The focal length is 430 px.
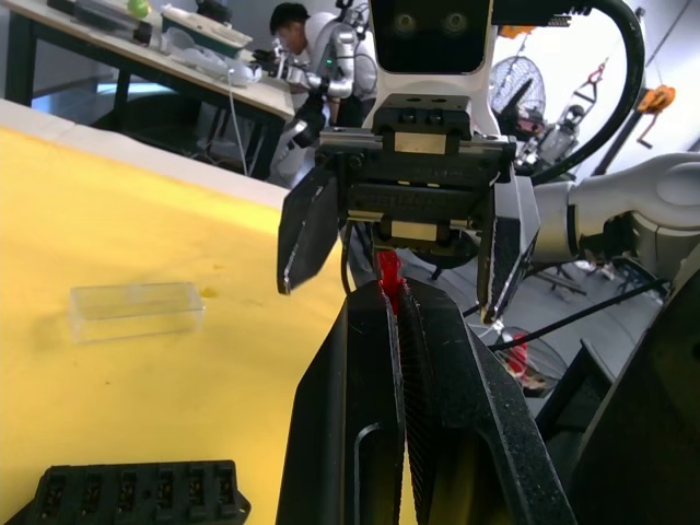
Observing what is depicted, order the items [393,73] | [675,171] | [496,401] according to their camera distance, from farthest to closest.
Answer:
[675,171] > [393,73] > [496,401]

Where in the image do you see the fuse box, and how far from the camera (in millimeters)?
(132, 496), 204 millimeters

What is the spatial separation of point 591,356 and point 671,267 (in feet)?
1.16

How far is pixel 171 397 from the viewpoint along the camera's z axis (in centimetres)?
28.7

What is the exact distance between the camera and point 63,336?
29.6 centimetres

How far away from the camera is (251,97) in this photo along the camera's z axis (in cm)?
117.5

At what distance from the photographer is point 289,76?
1452mm

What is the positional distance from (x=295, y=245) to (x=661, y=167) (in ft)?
0.88

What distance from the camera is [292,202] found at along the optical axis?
147mm

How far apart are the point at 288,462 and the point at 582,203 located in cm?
32.1

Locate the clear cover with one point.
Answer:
(137, 310)

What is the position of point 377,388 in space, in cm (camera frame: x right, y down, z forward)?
(0.4, 1.8, 6.2)

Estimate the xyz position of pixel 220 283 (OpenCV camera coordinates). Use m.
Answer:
(-0.123, 0.021, 0.410)

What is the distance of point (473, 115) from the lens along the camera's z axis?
0.17 meters

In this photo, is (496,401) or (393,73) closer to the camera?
(496,401)

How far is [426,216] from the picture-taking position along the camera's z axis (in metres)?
0.18

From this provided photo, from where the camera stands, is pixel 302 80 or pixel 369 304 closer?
pixel 369 304

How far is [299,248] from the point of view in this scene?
0.13 meters

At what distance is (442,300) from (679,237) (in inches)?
10.33
